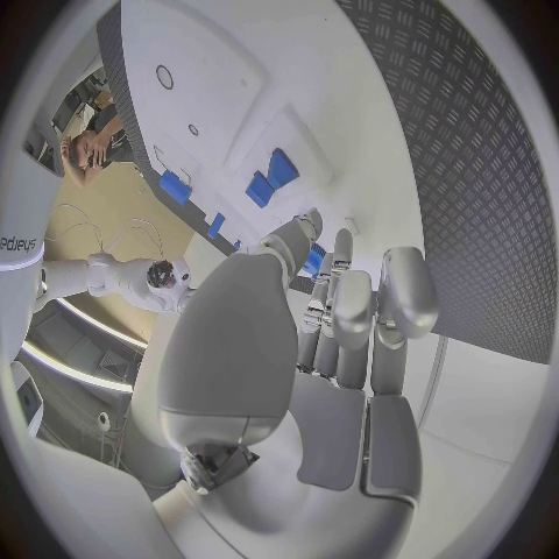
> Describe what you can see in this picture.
A grey robotic hand reaches over a white surface with several small blue pieces on it, while a person with a hand raised to their head is visible off to the left.
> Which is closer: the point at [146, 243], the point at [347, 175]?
point at [347, 175]
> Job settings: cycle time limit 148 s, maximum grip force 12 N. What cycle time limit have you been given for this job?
The cycle time limit for this job is 148 s.
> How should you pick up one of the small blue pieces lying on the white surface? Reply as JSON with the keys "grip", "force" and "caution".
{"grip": "pinch between thumb and fingertips", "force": "light", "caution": "avoid knocking the other blue pieces nearby"}
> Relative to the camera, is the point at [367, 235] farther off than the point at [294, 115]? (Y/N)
Y
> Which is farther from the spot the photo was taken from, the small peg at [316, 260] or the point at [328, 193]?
small peg at [316, 260]
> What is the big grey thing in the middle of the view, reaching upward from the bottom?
A robotic hand
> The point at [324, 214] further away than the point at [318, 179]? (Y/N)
Y
